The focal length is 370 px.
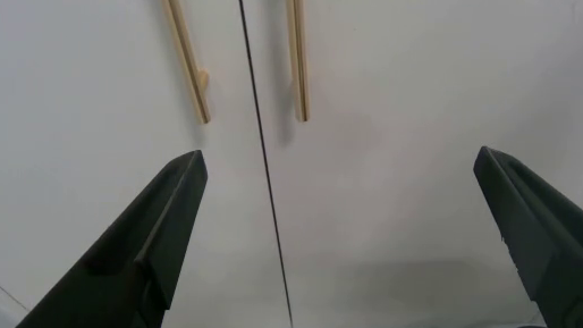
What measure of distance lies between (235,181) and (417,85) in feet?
0.63

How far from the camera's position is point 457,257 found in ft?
1.50

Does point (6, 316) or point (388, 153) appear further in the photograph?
point (6, 316)

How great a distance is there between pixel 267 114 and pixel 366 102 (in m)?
0.09

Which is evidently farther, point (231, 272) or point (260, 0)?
point (231, 272)

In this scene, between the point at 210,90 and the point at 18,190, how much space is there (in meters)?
0.23

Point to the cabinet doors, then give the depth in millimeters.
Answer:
(430, 103), 310 millimeters

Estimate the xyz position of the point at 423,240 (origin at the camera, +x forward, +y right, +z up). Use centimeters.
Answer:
(43.4, 16.0, -9.2)

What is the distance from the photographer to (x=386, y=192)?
1.250 feet

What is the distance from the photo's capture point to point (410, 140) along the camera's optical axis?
33.6 cm

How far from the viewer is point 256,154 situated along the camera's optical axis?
13.73 inches

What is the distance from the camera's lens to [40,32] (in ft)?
0.89

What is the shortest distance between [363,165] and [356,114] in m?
0.06

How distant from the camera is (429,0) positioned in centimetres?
25.5

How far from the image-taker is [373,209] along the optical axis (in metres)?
0.40

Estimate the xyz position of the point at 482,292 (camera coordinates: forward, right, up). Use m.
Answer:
(0.520, 0.283, -0.190)

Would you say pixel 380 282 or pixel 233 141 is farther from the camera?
pixel 380 282

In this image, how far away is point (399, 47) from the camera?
0.28 metres
